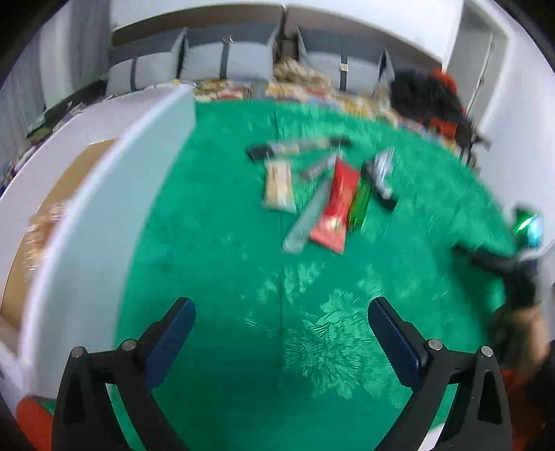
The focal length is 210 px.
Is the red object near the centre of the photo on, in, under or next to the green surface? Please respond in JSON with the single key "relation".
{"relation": "on"}
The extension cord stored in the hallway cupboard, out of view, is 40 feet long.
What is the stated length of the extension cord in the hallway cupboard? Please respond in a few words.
40 feet
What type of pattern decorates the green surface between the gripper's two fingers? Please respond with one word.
Floral
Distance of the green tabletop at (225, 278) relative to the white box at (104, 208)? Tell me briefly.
The distance from the white box at (104, 208) to the green tabletop at (225, 278) is 13.4 centimeters.
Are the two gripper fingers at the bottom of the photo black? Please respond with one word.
Yes
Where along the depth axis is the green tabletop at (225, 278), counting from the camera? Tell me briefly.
The green tabletop at (225, 278) lies at roughly 20.1 centimeters from the camera.
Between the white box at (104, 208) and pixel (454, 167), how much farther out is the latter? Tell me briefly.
In this image, pixel (454, 167) is behind the white box at (104, 208) by roughly 33.9 centimeters.
